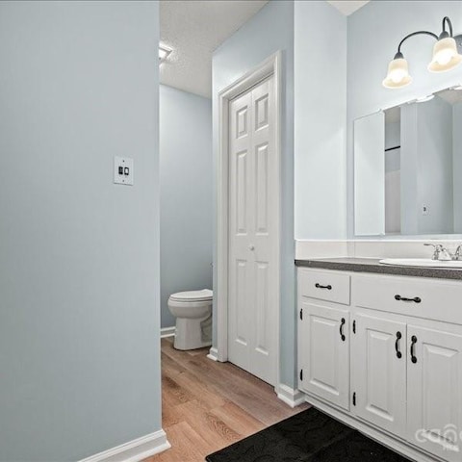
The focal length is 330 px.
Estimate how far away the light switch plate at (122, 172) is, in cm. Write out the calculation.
Endpoints: (123, 156), (123, 184)
True span ≈ 12.6 cm
Span in the image = 184 - 156 = 28 px
Distance from the camera = focal length * true span / span in the image = 330 * 12.6 / 28 = 148.5 cm
